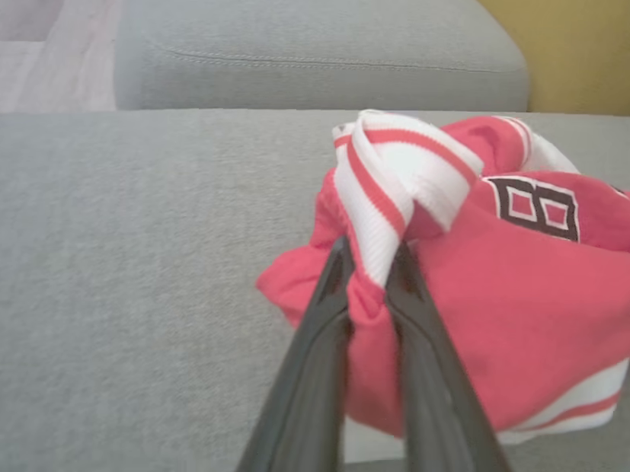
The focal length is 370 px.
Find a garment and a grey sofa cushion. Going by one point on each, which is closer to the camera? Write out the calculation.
Garment: at (577, 267), depth ≈ 11.3 cm
Grey sofa cushion: at (296, 16), depth ≈ 43.5 cm
Compare the depths: 11.3 < 43.5
Closer: garment
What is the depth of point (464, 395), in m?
0.059
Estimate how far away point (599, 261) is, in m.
0.119
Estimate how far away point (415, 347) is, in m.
0.069
